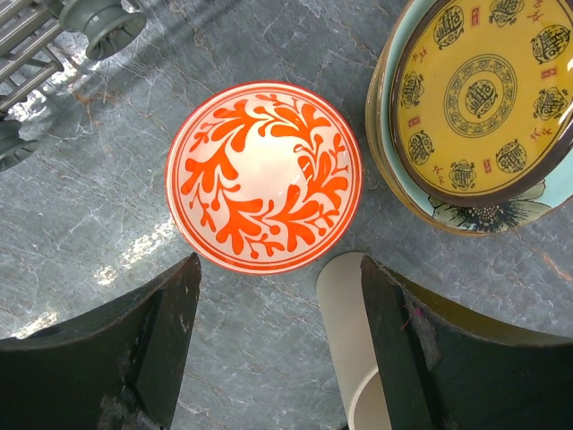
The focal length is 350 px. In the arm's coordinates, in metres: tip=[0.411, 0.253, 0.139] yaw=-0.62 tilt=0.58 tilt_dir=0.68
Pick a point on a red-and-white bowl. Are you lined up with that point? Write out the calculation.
Red-and-white bowl: at (263, 175)
Where the gripper would land: (255, 199)
Error right in the picture ≈ 0.007 m
Error up in the picture ≈ 0.017 m
Picture right, in the arm's axes = (cos(yaw), sin(yaw)) = (cos(-0.62), sin(-0.62)) = (0.814, -0.581)
Picture up, in the arm's axes = (-sin(yaw), cos(yaw)) = (0.581, 0.814)
Move = error right × picture right + error up × picture up = 0.007 × (0.814, -0.581) + 0.017 × (0.581, 0.814) = (0.016, 0.010) m
New position = tip + move = (0.411, 0.253) + (0.016, 0.010) = (0.427, 0.263) m
Distance to move = √(0.016² + 0.010²) = 0.019 m
Lined up (within 0.02 m)? 0.019 < 0.02, so yes
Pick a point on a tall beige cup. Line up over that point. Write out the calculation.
Tall beige cup: at (354, 340)
Where the gripper would land: (255, 199)
Error right in the picture ≈ 0.046 m
Error up in the picture ≈ -0.063 m
Picture right, in the arm's axes = (cos(yaw), sin(yaw)) = (cos(-0.62), sin(-0.62)) = (0.814, -0.581)
Picture up, in the arm's axes = (-sin(yaw), cos(yaw)) = (0.581, 0.814)
Move = error right × picture right + error up × picture up = 0.046 × (0.814, -0.581) + (-0.063) × (0.581, 0.814) = (0.001, -0.078) m
New position = tip + move = (0.411, 0.253) + (0.001, -0.078) = (0.412, 0.175) m
Distance to move = √(0.001² + (-0.078)²) = 0.078 m
Lined up already (within 0.02 m)? 0.078 ≥ 0.02, so no
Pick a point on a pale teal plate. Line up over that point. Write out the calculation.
Pale teal plate: at (560, 184)
Where the gripper would land: (255, 199)
Error right in the picture ≈ 0.234 m
Error up in the picture ≈ 0.006 m
Picture right, in the arm's axes = (cos(yaw), sin(yaw)) = (cos(-0.62), sin(-0.62)) = (0.814, -0.581)
Picture up, in the arm's axes = (-sin(yaw), cos(yaw)) = (0.581, 0.814)
Move = error right × picture right + error up × picture up = 0.234 × (0.814, -0.581) + 0.006 × (0.581, 0.814) = (0.194, -0.131) m
New position = tip + move = (0.411, 0.253) + (0.194, -0.131) = (0.605, 0.122) m
Distance to move = √(0.194² + (-0.131)²) = 0.234 m
Lined up already (within 0.02 m)? 0.234 ≥ 0.02, so no
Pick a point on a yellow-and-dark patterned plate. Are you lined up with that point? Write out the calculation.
Yellow-and-dark patterned plate: at (483, 89)
Where the gripper would land: (255, 199)
Error right in the picture ≈ 0.158 m
Error up in the picture ≈ 0.075 m
Picture right, in the arm's axes = (cos(yaw), sin(yaw)) = (cos(-0.62), sin(-0.62)) = (0.814, -0.581)
Picture up, in the arm's axes = (-sin(yaw), cos(yaw)) = (0.581, 0.814)
Move = error right × picture right + error up × picture up = 0.158 × (0.814, -0.581) + 0.075 × (0.581, 0.814) = (0.172, -0.031) m
New position = tip + move = (0.411, 0.253) + (0.172, -0.031) = (0.583, 0.222) m
Distance to move = √(0.172² + (-0.031)²) = 0.175 m
Lined up (within 0.02 m)? 0.175 ≥ 0.02, so no
